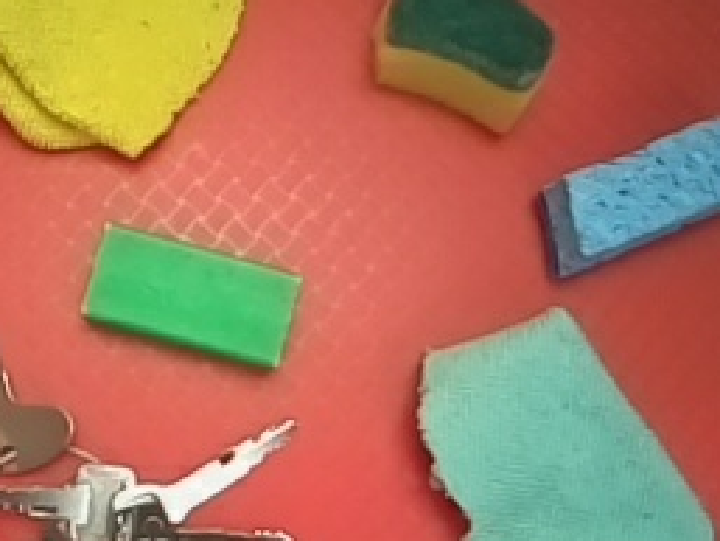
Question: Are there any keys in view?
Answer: Yes, there are metal keys at the lower left.

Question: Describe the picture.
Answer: Cloths, sponges, a green block and a bunch of keys are spread out on a red surface.

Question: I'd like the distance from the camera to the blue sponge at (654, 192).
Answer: 30.2 centimetres.

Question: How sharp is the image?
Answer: Slightly blurry and soft

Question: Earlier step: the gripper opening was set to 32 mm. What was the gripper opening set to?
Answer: 32 mm

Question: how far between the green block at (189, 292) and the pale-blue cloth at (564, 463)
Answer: 12.2 centimetres.

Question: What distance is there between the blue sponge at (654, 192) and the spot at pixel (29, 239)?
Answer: 19.2 centimetres.

